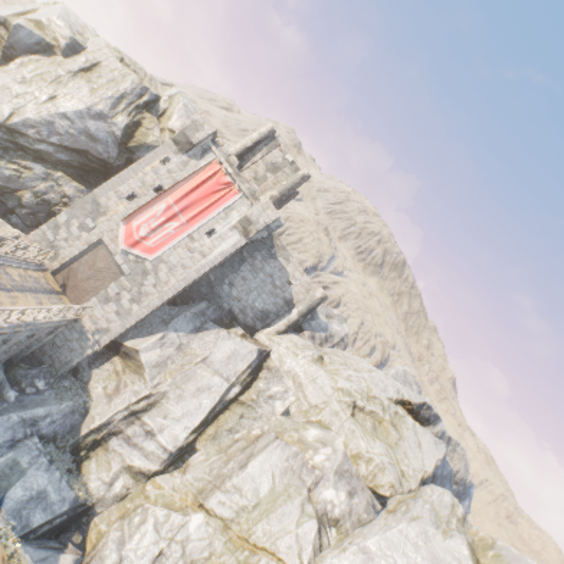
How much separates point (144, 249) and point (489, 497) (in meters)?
68.2

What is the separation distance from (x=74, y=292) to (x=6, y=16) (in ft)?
78.1

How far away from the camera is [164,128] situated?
34119 millimetres

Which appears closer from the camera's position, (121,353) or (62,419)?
(62,419)

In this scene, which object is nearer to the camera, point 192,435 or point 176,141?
point 192,435

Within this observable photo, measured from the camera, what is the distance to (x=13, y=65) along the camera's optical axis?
103 feet

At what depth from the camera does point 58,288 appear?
29068mm

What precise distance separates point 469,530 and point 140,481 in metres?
17.2

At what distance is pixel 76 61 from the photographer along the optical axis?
32.6 metres

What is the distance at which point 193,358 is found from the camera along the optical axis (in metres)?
30.7

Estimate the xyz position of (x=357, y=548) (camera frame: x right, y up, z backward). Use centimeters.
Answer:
(306, -1115, -2145)

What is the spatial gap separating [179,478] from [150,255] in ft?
44.2

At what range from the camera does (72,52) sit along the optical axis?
3381 centimetres

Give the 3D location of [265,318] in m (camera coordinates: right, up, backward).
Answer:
(-1.39, -2.46, -34.30)

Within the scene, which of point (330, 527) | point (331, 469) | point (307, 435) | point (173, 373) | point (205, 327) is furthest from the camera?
point (205, 327)

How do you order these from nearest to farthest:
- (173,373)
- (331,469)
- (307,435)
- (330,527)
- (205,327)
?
(330,527) < (331,469) < (307,435) < (173,373) < (205,327)

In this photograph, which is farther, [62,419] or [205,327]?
[205,327]

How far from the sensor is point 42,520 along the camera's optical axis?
22.5 meters

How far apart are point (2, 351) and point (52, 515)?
844cm

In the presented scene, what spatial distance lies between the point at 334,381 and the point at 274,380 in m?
3.92

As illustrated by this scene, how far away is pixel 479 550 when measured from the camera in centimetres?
2410

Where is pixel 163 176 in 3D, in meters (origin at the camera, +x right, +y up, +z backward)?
(-8.33, 7.45, -30.70)

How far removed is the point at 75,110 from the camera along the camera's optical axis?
29805mm
